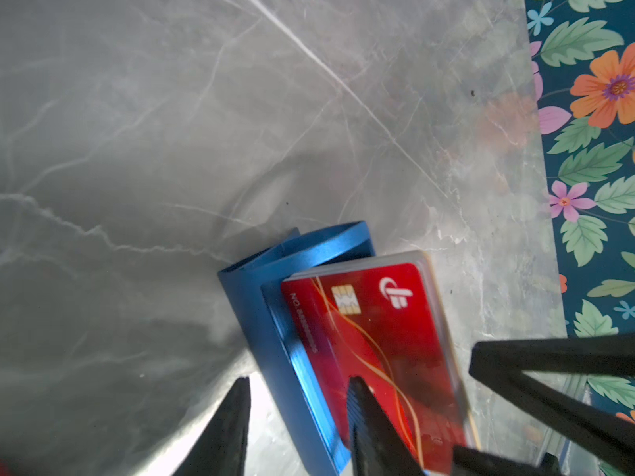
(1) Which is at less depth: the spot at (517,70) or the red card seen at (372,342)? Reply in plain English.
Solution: The red card seen at (372,342), I think.
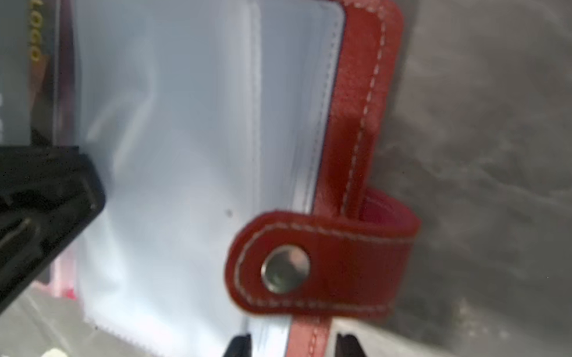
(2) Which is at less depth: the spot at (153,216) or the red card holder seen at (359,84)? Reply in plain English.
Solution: The red card holder seen at (359,84), I think.
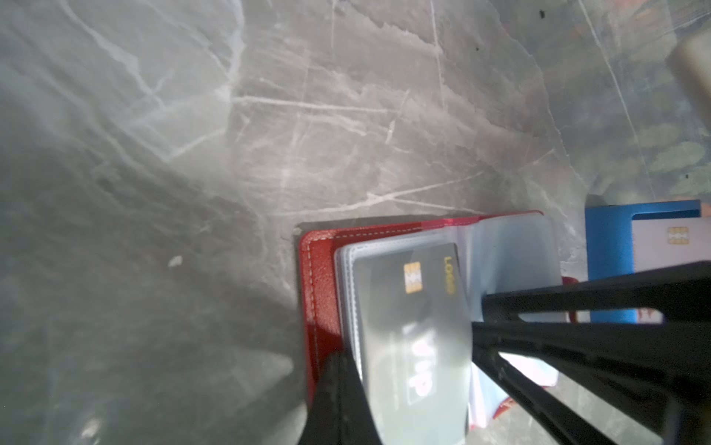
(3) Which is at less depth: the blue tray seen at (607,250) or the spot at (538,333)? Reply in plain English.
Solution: The spot at (538,333), I think.
